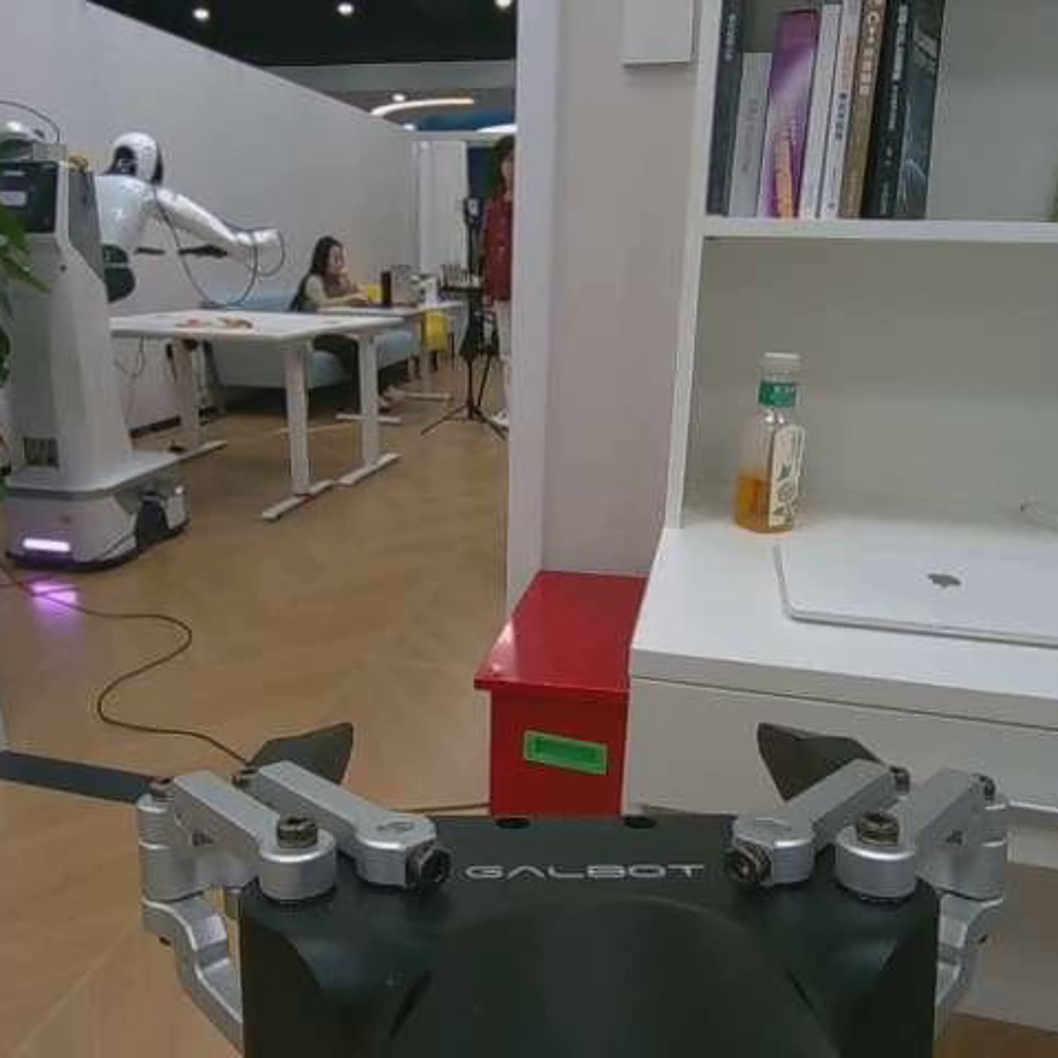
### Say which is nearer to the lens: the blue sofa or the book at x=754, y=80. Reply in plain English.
That would be the book.

